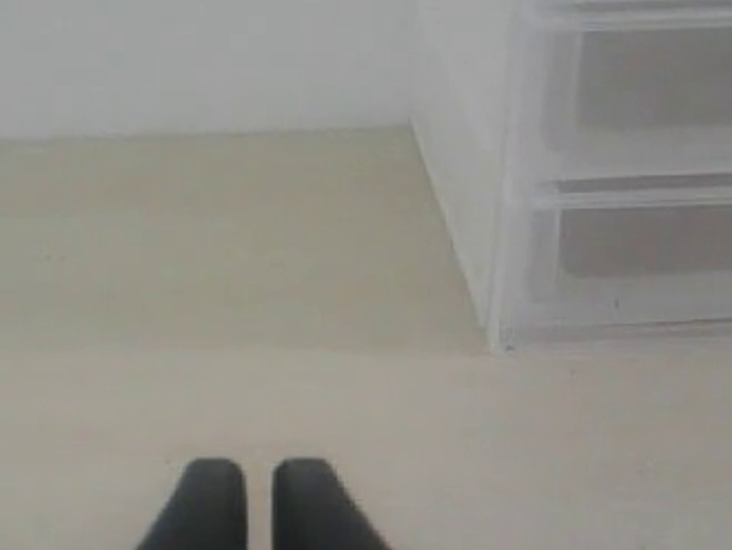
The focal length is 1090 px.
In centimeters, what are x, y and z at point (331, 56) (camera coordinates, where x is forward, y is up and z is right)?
(64.9, 12.9, -2.1)

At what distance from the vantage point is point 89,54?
636 mm

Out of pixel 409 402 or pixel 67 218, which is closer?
pixel 409 402

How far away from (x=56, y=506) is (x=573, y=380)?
0.705 ft

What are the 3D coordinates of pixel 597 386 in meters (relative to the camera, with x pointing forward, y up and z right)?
(0.459, -0.046, 0.094)

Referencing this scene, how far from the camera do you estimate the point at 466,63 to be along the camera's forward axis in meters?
0.500

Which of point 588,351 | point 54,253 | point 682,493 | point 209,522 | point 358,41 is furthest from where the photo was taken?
point 358,41

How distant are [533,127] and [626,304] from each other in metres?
0.096

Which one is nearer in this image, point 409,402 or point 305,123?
point 409,402

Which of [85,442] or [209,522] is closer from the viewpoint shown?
[209,522]

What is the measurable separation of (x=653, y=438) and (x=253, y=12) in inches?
13.42

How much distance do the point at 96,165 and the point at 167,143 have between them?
0.163ft

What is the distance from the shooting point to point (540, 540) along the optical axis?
0.383 meters

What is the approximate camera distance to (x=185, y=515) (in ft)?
0.323

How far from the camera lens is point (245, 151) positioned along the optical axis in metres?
0.656

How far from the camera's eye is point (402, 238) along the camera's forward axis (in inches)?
22.22

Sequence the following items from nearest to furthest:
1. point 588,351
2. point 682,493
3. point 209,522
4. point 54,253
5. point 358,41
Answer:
point 209,522 < point 682,493 < point 588,351 < point 54,253 < point 358,41

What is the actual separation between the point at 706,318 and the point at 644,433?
0.081m

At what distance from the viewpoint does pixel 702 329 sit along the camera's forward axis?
1.616 ft

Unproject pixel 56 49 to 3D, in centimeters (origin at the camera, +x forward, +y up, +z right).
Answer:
(63.3, 13.3, -18.2)

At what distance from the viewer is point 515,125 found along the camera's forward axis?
1.437 feet

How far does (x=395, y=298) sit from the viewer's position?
0.516 metres

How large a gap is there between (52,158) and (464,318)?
0.289 m
